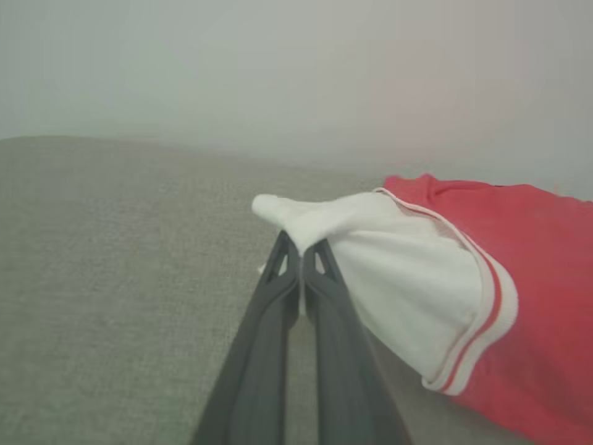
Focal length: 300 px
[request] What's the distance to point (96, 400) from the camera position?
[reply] approximately 148 millimetres
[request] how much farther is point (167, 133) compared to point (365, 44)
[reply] approximately 116 millimetres
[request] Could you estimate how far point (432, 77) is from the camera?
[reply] approximately 402 millimetres
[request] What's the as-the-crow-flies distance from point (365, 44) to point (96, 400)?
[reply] approximately 442 millimetres
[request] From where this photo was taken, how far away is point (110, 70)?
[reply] approximately 441 millimetres
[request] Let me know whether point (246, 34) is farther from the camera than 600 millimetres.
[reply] no
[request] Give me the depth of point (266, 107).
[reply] approximately 455 millimetres
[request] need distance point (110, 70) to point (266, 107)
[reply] approximately 234 millimetres
